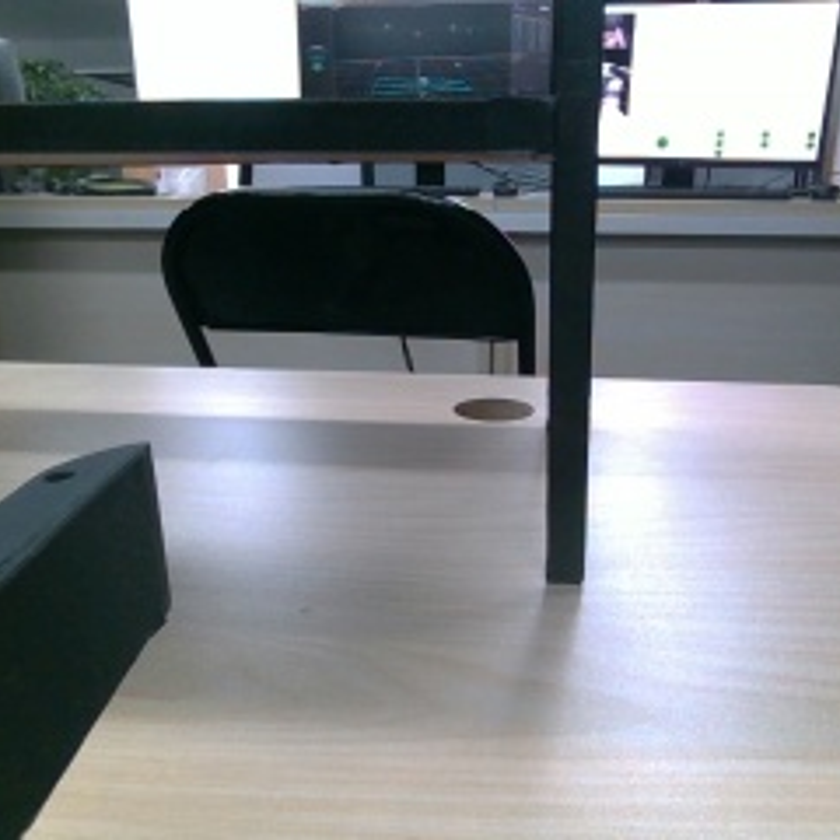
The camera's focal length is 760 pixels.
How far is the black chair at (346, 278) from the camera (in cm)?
90.8
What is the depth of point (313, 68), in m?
1.829
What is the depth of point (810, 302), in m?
1.497
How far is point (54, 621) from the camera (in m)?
0.074
